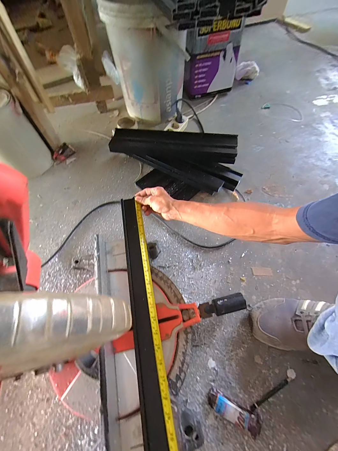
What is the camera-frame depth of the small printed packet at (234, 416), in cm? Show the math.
Opposite edges: (207, 393), (261, 429)
True size parallel to the image plane ≈ 13.3 cm
Apparent size = √((261 - 207)² + (429 - 393)²) = 65 px
Focal length ≈ 190 px
Depth = focal length × true size / apparent size = 190 × 13.3 / 65 = 38.9 cm
